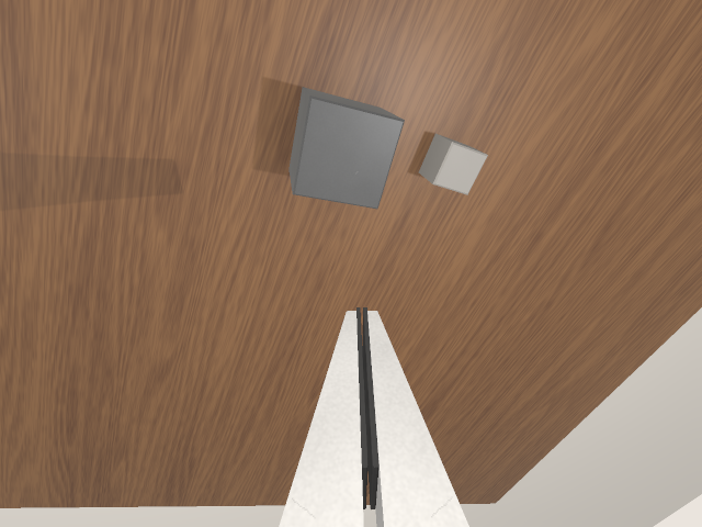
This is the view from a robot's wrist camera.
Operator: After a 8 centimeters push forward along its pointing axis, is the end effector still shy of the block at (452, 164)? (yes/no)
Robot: yes
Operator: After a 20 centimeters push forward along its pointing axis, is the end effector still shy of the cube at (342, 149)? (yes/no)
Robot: no
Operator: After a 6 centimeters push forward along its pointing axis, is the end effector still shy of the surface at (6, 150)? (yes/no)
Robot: yes
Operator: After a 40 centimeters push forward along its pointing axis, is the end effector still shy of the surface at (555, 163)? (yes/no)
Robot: no
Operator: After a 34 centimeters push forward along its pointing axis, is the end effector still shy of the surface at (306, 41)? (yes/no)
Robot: no
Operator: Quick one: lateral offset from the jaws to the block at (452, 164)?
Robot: right by 2.3 inches
